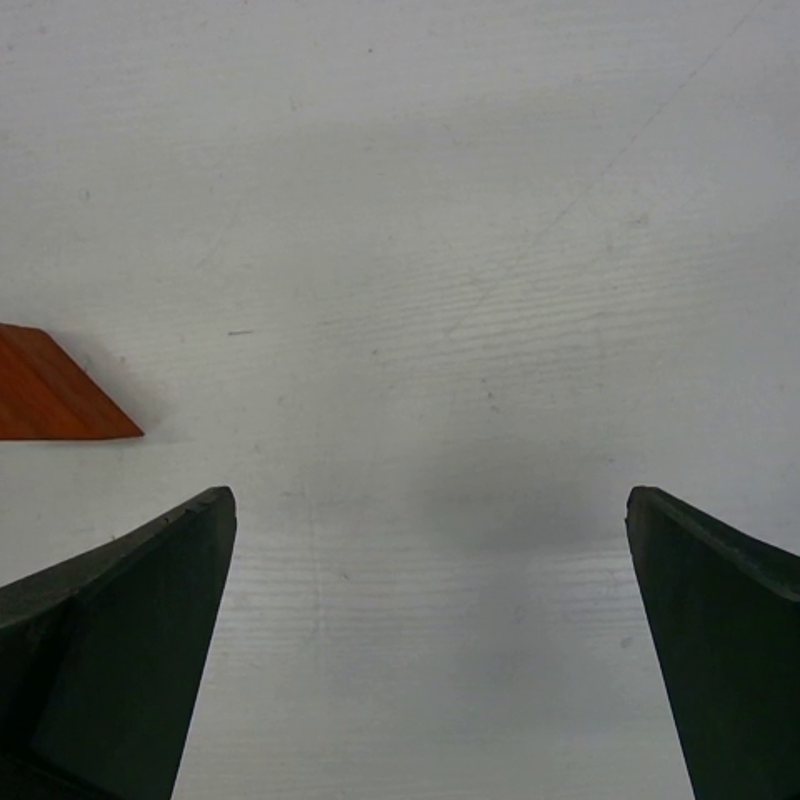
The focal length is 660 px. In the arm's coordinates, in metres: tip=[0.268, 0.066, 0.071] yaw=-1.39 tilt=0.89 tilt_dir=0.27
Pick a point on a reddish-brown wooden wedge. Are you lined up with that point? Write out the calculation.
Reddish-brown wooden wedge: at (44, 399)
Going straight down, the gripper lands at: (463, 462)
Offset right in the image: about -0.139 m
Offset up in the image: about 0.022 m
Image right, in the arm's axes = (cos(yaw), sin(yaw)) = (cos(-1.39), sin(-1.39)) = (0.180, -0.984)
Image up, in the arm's axes = (-sin(yaw), cos(yaw)) = (0.984, 0.180)
Move = offset right * image right + offset up * image up = -0.139 * (0.180, -0.984) + 0.022 * (0.984, 0.180) = (-0.003, 0.141) m
Target = tip + move = (0.268, 0.066) + (-0.003, 0.141) = (0.265, 0.207) m
Length of the move = sqrt((-0.003)^2 + 0.141^2) = 0.141 m
Lined up (within 0.02 m)? 0.141 >= 0.02, so no
